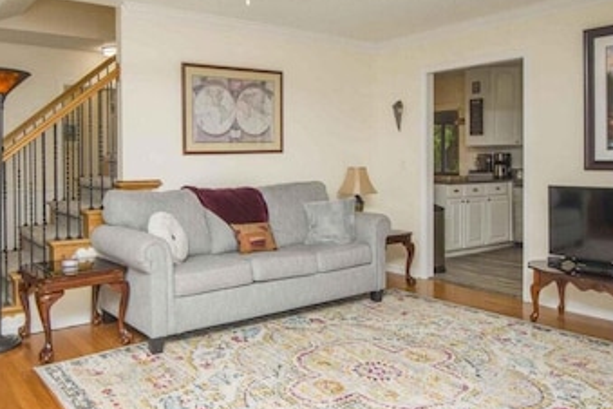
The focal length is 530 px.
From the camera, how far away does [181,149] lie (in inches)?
176

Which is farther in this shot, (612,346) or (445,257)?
(445,257)

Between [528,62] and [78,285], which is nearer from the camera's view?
[78,285]

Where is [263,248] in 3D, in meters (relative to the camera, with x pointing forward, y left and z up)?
(4.14, 0.36, -0.33)

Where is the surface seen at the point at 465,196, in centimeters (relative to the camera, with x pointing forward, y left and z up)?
(672, -191, 13)

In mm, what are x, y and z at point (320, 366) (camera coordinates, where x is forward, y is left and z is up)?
(3185, -65, -924)

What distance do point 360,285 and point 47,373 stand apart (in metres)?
2.44

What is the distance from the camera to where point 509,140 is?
7.20m

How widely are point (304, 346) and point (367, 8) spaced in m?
2.76

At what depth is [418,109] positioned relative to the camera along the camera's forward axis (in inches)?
216

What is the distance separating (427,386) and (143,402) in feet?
4.84

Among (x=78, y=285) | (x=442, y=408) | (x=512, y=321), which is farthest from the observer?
(x=512, y=321)

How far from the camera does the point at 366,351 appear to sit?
11.3 feet

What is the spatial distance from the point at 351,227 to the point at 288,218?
553mm

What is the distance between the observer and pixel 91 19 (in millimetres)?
5045

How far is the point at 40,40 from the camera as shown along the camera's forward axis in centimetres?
509

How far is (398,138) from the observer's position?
5718mm

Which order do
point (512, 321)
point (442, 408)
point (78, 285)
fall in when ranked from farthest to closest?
point (512, 321), point (78, 285), point (442, 408)

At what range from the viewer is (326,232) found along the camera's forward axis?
15.0ft

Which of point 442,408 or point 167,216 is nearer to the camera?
point 442,408

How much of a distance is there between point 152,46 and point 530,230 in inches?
139

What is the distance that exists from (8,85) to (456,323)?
11.5ft

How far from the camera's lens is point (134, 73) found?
163 inches
